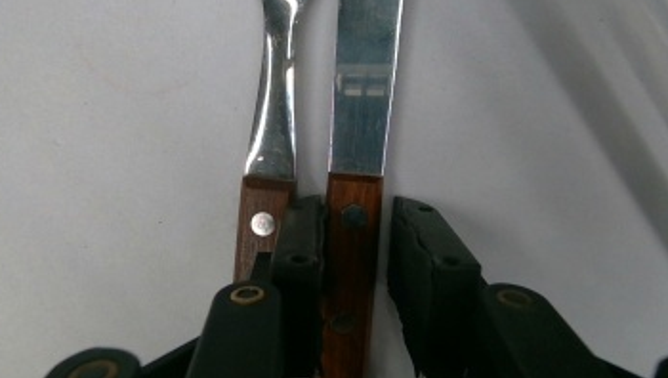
Prompt: Quick one: depth of the knife located at (367, 63)?
Response: 8.4 cm, roughly.

Prompt: What depth does the camera see the wooden-handled fork located at (270, 113) at?
Response: 9.8 cm, roughly.

Prompt: I'd like the distance from the camera to point (548, 14).
Response: Its depth is about 9.8 cm.

Prompt: How far away does point (357, 197) sit from the point where this was shot?
Response: About 8.5 cm from the camera.

Prompt: Is point (283, 222) more remote from the camera than point (413, 191)?
Response: No

Prompt: From this vantage point, how far off is point (39, 323)?
Response: It's about 11.1 cm away.

Prompt: Find the distance between the wooden-handled fork located at (270, 113) and point (413, 191).
Response: Straight line: 3.9 cm.

Prompt: Along the viewing direction, how far away is point (271, 212)?
Response: About 9.2 cm from the camera.

